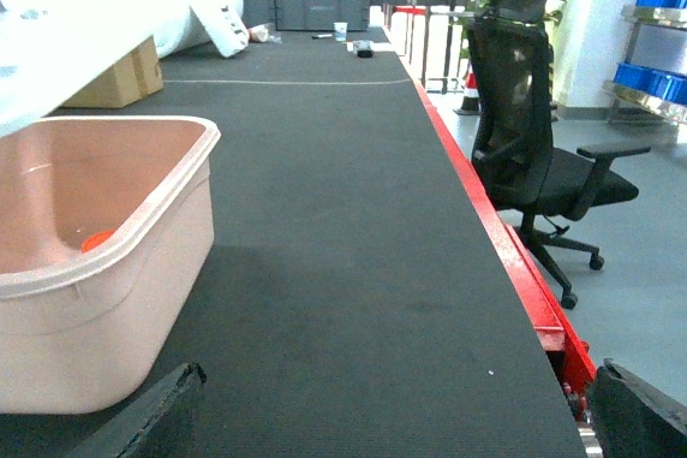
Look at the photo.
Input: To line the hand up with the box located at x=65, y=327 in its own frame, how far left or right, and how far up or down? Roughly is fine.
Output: 18cm to the left and 11cm down.
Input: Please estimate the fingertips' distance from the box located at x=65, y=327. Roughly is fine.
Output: 26cm.
